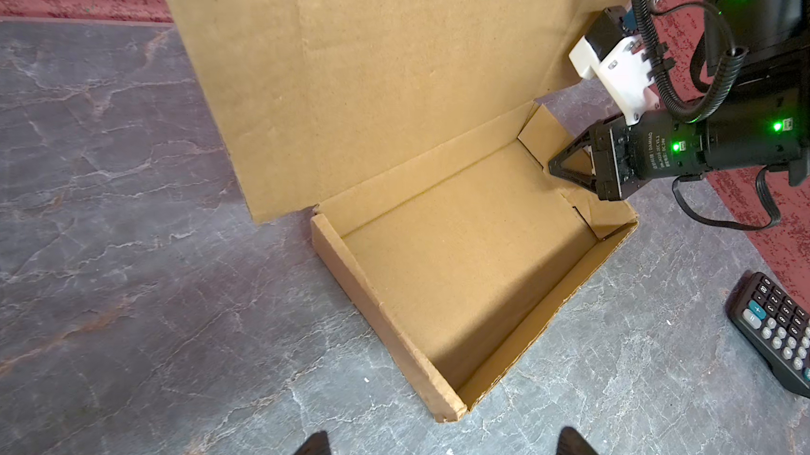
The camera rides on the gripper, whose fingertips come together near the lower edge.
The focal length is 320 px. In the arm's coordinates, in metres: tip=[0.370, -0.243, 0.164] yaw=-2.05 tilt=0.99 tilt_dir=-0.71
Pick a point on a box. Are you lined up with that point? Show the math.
Box: pixel (372, 87)
Going straight down, the gripper lands at: (371, 443)
Gap right in the image: about -0.034 m
Gap up in the image: about 0.159 m
Image right, in the arm's axes = (cos(yaw), sin(yaw)) = (cos(-2.05), sin(-2.05)) = (-0.461, -0.887)
Image up, in the arm's axes = (-sin(yaw), cos(yaw)) = (0.887, -0.461)
Move = gap right * image right + gap up * image up = -0.034 * (-0.461, -0.887) + 0.159 * (0.887, -0.461) = (0.157, -0.043) m
Target = tip + move = (0.370, -0.243) + (0.157, -0.043) = (0.527, -0.286) m
Distance to move = sqrt(0.157^2 + (-0.043)^2) = 0.163 m
Lined up (within 0.02 m)? 0.163 >= 0.02, so no
